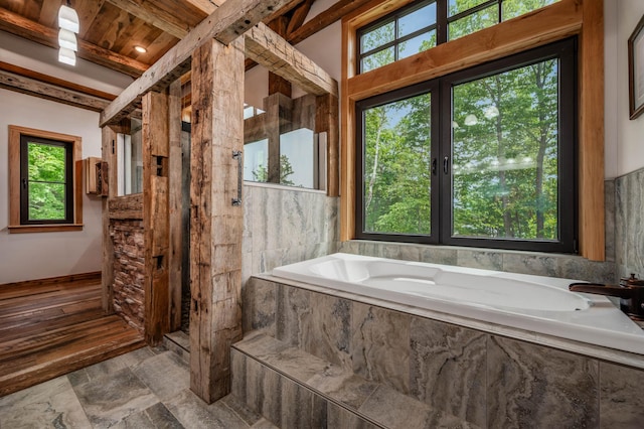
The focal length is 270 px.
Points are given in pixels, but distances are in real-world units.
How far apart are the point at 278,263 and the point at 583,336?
1601mm

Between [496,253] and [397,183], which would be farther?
[397,183]

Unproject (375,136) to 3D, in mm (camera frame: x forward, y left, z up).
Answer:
(2574, -512, 741)

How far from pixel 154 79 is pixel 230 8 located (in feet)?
3.17

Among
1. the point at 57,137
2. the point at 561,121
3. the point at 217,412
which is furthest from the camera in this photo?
the point at 57,137

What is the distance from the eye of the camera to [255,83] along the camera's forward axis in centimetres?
318

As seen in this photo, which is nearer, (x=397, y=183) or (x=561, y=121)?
(x=561, y=121)

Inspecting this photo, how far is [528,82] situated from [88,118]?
506 centimetres

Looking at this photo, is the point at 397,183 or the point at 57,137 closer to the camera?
the point at 397,183

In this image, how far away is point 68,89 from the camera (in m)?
3.17

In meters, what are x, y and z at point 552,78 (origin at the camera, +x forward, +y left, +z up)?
(1.78, -1.52, 0.90)

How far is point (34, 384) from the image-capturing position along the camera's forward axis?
1.61 meters

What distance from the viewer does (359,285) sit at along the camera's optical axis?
1324mm

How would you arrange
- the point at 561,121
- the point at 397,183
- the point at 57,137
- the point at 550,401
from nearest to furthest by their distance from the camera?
the point at 550,401 → the point at 561,121 → the point at 397,183 → the point at 57,137

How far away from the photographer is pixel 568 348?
2.65 feet

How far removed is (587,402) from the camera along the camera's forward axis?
77 centimetres

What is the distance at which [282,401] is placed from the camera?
4.18 feet

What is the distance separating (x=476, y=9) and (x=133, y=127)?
305 cm

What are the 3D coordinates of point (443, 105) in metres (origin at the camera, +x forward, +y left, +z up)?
(2.14, -0.96, 0.86)

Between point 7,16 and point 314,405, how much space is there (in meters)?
4.36

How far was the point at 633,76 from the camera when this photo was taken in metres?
1.34

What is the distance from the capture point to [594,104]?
5.09ft

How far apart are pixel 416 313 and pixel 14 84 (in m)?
3.85
